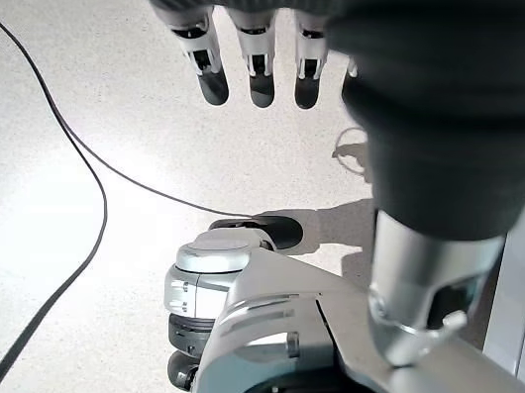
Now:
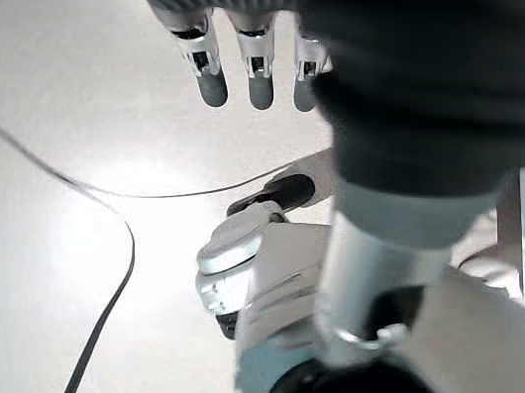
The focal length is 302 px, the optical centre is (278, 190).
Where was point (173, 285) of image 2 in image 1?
[134, 276]
